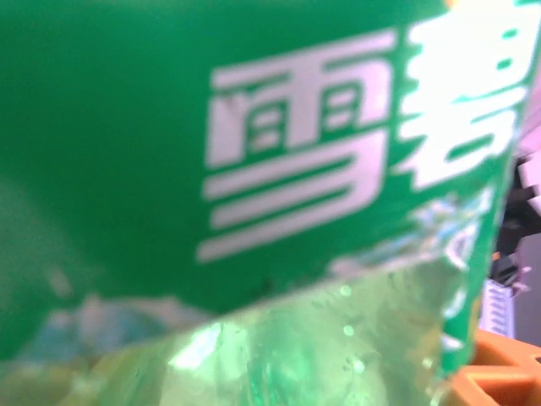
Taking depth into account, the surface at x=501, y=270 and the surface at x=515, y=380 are 504 millimeters apart.
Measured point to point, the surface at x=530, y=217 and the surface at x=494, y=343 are 367 millimeters apart.
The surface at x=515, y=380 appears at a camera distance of 55 millimeters.
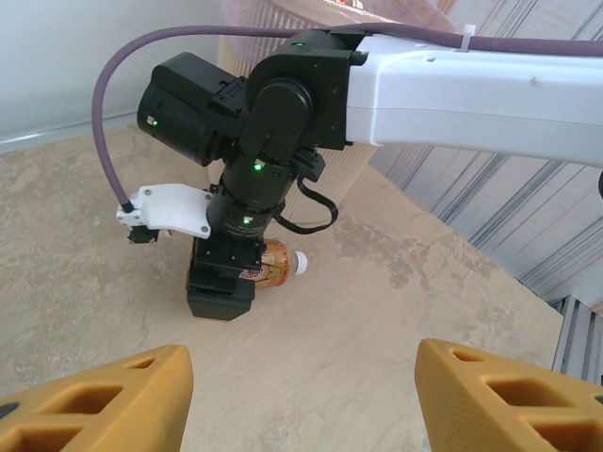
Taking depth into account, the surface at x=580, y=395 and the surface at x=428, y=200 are 735 millimeters apart.
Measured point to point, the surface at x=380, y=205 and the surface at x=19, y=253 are 519 millimeters apart.
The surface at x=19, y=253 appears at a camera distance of 384 millimeters.
